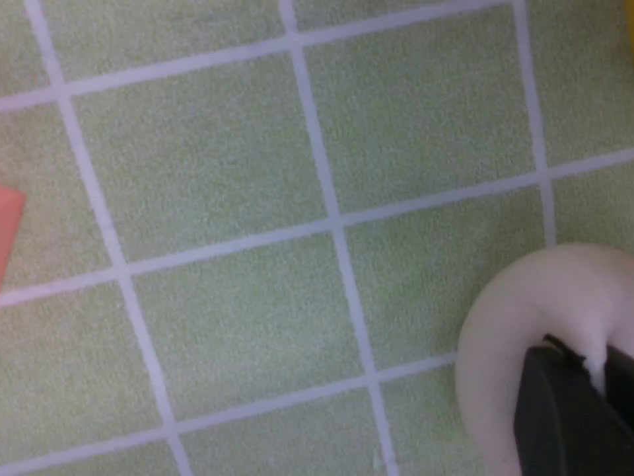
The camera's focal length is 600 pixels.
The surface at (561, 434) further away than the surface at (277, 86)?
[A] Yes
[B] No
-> B
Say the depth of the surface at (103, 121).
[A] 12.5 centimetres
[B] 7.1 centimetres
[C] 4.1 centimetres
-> A
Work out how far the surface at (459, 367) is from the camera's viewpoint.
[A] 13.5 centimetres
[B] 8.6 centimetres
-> A
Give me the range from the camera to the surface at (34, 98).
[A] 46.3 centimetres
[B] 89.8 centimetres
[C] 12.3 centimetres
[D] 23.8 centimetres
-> C
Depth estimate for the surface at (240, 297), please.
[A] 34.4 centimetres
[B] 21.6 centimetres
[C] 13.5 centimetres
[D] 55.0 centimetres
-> C
